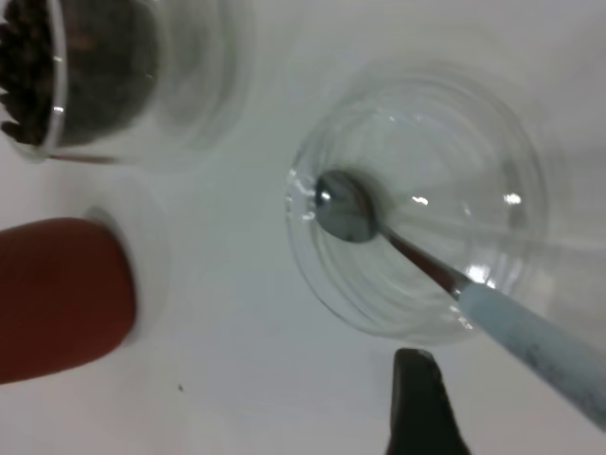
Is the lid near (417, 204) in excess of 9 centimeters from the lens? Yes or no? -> Yes.
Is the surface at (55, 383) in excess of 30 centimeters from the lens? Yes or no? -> Yes.
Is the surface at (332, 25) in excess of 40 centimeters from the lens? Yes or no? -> No.
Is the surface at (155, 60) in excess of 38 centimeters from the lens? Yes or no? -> No.
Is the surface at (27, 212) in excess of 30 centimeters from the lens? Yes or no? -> Yes.
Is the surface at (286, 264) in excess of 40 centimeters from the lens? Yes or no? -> No.
